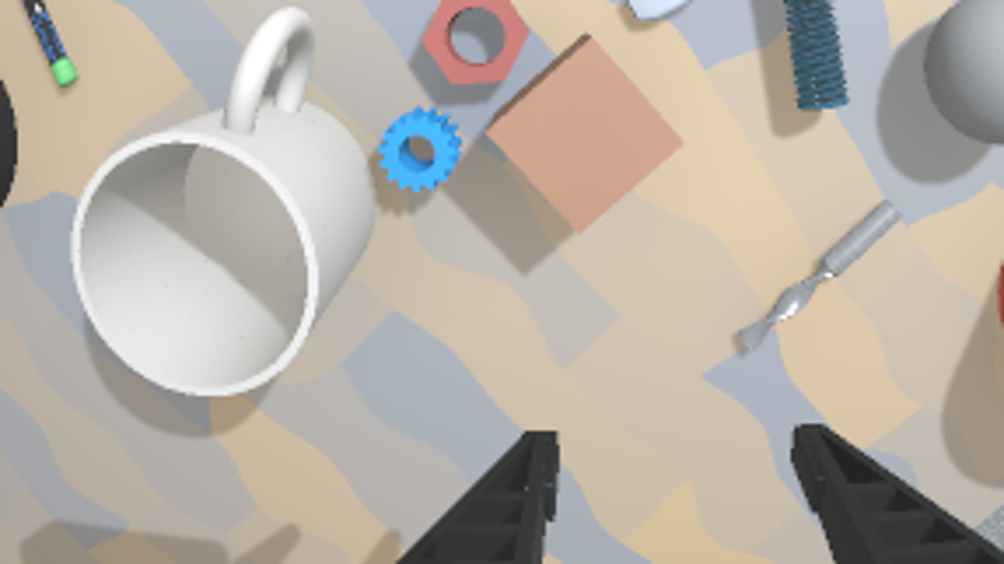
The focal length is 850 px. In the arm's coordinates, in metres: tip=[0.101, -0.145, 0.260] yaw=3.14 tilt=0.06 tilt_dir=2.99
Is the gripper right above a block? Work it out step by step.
Block: at (582, 134)
Where the gripper would land: (600, 188)
Error right in the picture ≈ -0.006 m
Error up in the picture ≈ 0.018 m
Picture right, in the arm's axes = (cos(yaw), sin(yaw)) = (cos(3.14), sin(3.14)) = (-1.000, 0.002)
Picture up, in the arm's axes = (-sin(yaw), cos(yaw)) = (-0.002, -1.000)
Move = error right × picture right + error up × picture up = -0.006 × (-1.000, 0.002) + 0.018 × (-0.002, -1.000) = (0.006, -0.018) m
Goal = tip + move = (0.101, -0.145) + (0.006, -0.018) = (0.107, -0.163) m
Distance to move = √(0.006² + (-0.018)²) = 0.019 m
Lined up (within 0.02 m)? 0.019 < 0.02, so yes
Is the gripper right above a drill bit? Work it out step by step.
Drill bit: at (827, 267)
Where the gripper would land: (600, 188)
Error right in the picture ≈ 0.090 m
Error up in the picture ≈ -0.041 m
Picture right, in the arm's axes = (cos(yaw), sin(yaw)) = (cos(3.14), sin(3.14)) = (-1.000, 0.002)
Picture up, in the arm's axes = (-sin(yaw), cos(yaw)) = (-0.002, -1.000)
Move = error right × picture right + error up × picture up = 0.090 × (-1.000, 0.002) + (-0.041) × (-0.002, -1.000) = (-0.090, 0.041) m
Goal = tip + move = (0.101, -0.145) + (-0.090, 0.041) = (0.011, -0.104) m
Distance to move = √((-0.090)² + 0.041²) = 0.099 m
Lined up (within 0.02 m)? 0.099 ≥ 0.02, so no
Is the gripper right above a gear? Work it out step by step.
Gear: at (411, 159)
Where the gripper would land: (600, 188)
Error right in the picture ≈ -0.067 m
Error up in the picture ≈ 0.005 m
Picture right, in the arm's axes = (cos(yaw), sin(yaw)) = (cos(3.14), sin(3.14)) = (-1.000, 0.002)
Picture up, in the arm's axes = (-sin(yaw), cos(yaw)) = (-0.002, -1.000)
Move = error right × picture right + error up × picture up = -0.067 × (-1.000, 0.002) + 0.005 × (-0.002, -1.000) = (0.067, -0.005) m
Goal = tip + move = (0.101, -0.145) + (0.067, -0.005) = (0.168, -0.150) m
Distance to move = √(0.067² + (-0.005)²) = 0.067 m
Lined up (within 0.02 m)? 0.067 ≥ 0.02, so no
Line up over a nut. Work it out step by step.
Nut: at (442, 36)
Where the gripper would land: (600, 188)
Error right in the picture ≈ -0.052 m
Error up in the picture ≈ 0.049 m
Picture right, in the arm's axes = (cos(yaw), sin(yaw)) = (cos(3.14), sin(3.14)) = (-1.000, 0.002)
Picture up, in the arm's axes = (-sin(yaw), cos(yaw)) = (-0.002, -1.000)
Move = error right × picture right + error up × picture up = -0.052 × (-1.000, 0.002) + 0.049 × (-0.002, -1.000) = (0.052, -0.049) m
Goal = tip + move = (0.101, -0.145) + (0.052, -0.049) = (0.153, -0.194) m
Distance to move = √(0.052² + (-0.049)²) = 0.071 m
Lined up before the move (within 0.02 m)? 0.071 ≥ 0.02, so no
